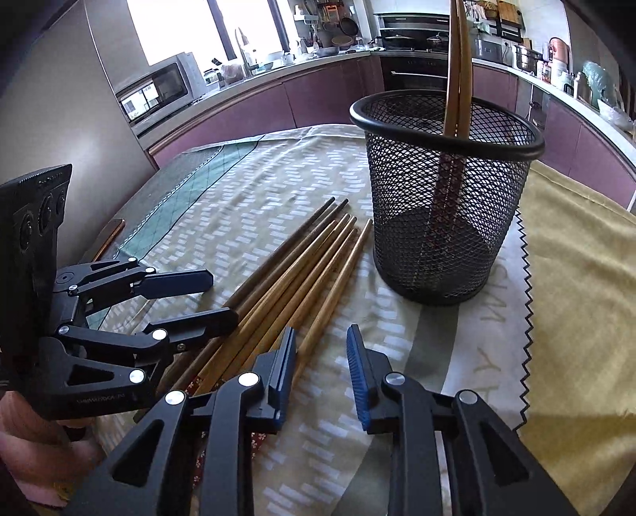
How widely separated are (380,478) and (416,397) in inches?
2.28

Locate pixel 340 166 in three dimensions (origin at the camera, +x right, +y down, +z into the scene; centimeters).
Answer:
(2.2, -11.7, 24.4)

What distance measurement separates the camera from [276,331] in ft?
0.45

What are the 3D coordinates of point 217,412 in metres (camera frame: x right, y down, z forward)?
(-0.031, 0.041, 0.060)

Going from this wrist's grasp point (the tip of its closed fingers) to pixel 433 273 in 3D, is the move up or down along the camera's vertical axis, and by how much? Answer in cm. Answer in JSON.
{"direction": "up", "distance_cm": 3.7}

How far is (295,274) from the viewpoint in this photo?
160 millimetres

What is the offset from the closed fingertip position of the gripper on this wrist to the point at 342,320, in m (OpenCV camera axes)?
(0.012, -0.010, 0.010)

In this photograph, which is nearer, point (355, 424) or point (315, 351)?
point (355, 424)

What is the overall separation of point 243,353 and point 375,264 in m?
0.10

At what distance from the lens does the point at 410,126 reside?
0.11 meters

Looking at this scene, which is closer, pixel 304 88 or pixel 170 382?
pixel 170 382

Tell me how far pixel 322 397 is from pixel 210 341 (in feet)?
0.24

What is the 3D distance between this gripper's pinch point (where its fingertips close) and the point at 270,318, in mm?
35

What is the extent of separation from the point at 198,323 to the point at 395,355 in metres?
0.11

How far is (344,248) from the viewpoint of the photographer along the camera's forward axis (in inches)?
6.60

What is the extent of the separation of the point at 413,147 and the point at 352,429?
124mm

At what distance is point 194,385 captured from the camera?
120 millimetres

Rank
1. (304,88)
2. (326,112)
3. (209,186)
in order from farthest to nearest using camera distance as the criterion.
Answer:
1. (326,112)
2. (304,88)
3. (209,186)

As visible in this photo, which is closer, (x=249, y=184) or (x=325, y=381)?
(x=325, y=381)

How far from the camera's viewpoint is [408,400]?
0.217ft

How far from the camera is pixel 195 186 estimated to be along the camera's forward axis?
0.30 m

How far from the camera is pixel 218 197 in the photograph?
0.26m

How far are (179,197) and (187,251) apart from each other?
14.3 centimetres

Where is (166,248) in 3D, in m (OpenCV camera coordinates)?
(-0.166, -0.029, 0.227)

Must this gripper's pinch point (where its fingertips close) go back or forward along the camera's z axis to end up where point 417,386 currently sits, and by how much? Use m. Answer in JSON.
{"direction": "back", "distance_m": 0.057}

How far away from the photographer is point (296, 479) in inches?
3.50

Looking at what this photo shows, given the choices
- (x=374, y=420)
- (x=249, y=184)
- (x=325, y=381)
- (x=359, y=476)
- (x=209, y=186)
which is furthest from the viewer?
(x=209, y=186)
